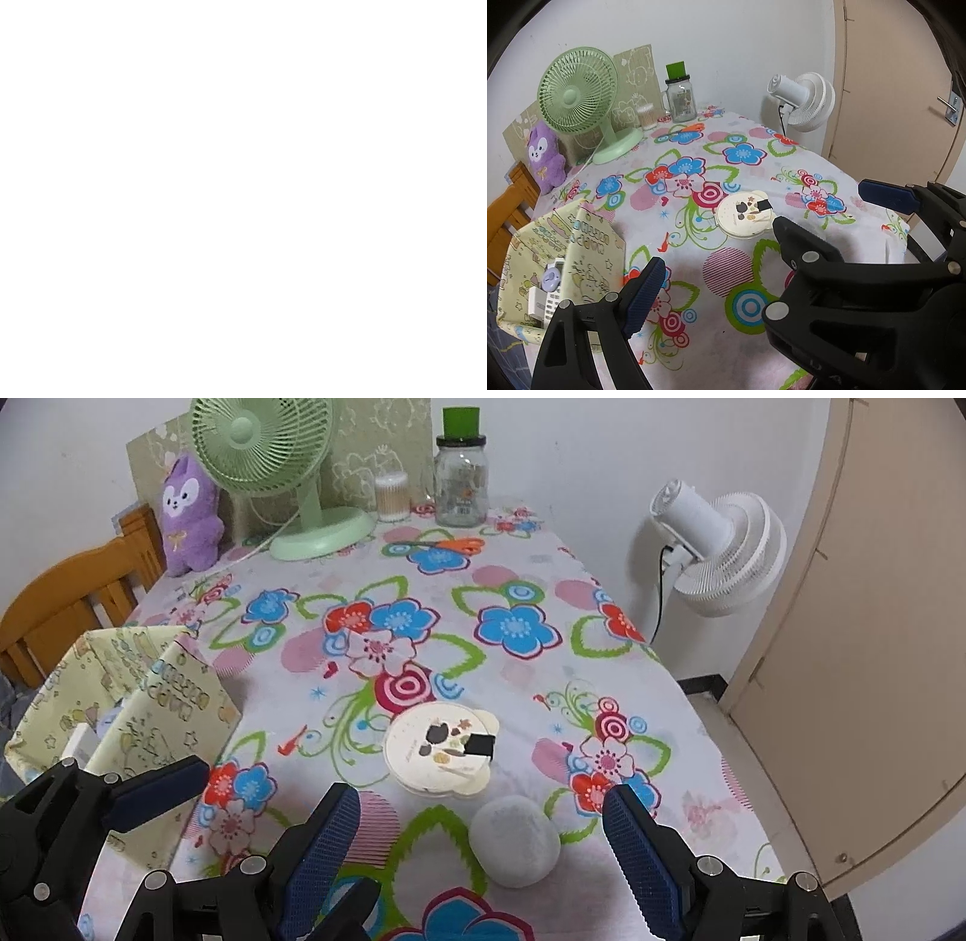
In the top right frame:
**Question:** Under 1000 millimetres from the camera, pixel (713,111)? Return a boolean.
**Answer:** true

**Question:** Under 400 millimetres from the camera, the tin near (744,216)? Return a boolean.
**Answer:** true

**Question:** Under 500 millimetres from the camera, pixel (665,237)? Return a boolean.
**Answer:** true

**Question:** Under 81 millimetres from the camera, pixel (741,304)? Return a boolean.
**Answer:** false

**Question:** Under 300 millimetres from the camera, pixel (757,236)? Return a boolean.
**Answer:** true

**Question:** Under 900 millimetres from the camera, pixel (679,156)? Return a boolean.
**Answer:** true

